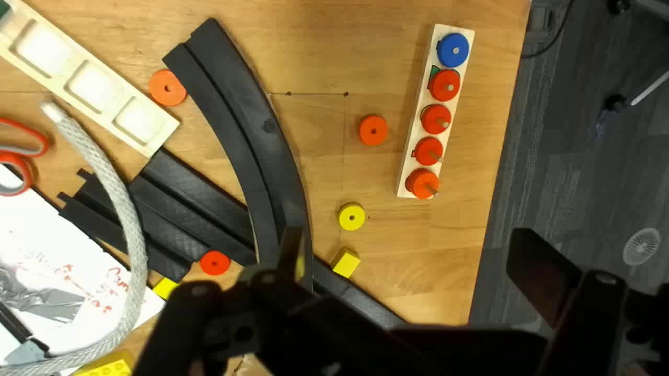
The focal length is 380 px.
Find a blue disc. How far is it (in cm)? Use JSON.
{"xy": [453, 45], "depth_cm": 43.9}
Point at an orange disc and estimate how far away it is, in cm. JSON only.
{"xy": [165, 87], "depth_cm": 40.5}
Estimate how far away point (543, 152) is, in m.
1.467
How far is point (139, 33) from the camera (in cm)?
38.6
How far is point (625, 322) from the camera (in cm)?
9.2
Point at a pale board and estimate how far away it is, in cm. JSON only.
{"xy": [410, 165], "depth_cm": 50.1}
